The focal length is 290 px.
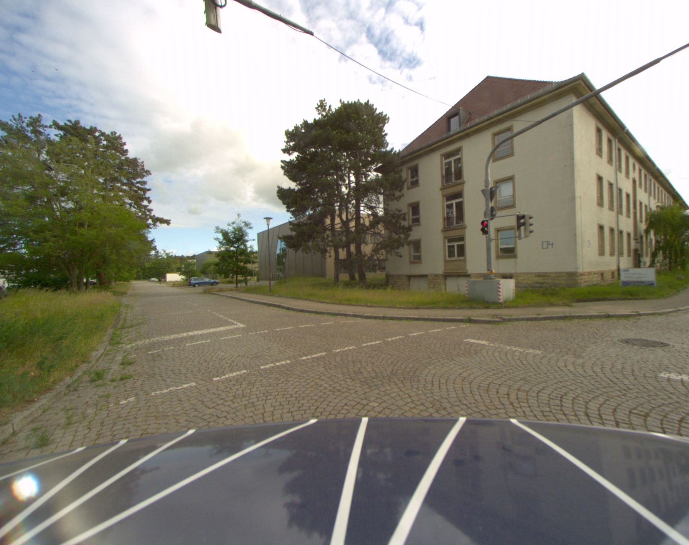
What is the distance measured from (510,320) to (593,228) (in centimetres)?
1470

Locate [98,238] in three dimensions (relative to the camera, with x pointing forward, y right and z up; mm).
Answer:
(25713, -20262, 2862)

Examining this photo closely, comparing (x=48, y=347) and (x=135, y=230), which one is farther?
(x=135, y=230)

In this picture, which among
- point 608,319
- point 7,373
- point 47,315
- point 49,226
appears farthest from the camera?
point 49,226

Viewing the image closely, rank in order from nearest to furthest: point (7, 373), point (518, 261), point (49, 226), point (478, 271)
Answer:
point (7, 373) < point (518, 261) < point (478, 271) < point (49, 226)

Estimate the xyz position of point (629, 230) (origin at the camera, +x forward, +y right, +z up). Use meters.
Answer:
(23.52, 25.14, 3.70)

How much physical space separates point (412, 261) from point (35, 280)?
3311cm

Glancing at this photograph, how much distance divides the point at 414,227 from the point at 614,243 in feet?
51.1

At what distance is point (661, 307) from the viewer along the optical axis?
32.4 feet

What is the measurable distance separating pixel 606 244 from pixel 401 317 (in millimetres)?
19379

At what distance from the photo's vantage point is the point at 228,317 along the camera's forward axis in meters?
11.6

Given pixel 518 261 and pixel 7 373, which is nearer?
pixel 7 373

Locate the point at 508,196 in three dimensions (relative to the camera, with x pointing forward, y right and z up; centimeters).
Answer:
(1935, 1151, 527)

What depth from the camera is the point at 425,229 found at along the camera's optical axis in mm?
25308

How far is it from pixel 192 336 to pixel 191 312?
5.77 m

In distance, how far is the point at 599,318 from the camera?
8277mm

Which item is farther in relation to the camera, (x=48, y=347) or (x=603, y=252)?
(x=603, y=252)

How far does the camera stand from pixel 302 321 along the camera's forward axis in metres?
10.4

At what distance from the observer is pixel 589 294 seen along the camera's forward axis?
13.3 metres

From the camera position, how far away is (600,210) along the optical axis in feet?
60.7

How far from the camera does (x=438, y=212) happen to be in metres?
24.1

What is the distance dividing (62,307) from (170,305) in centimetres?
584

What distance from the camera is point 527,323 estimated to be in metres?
8.44
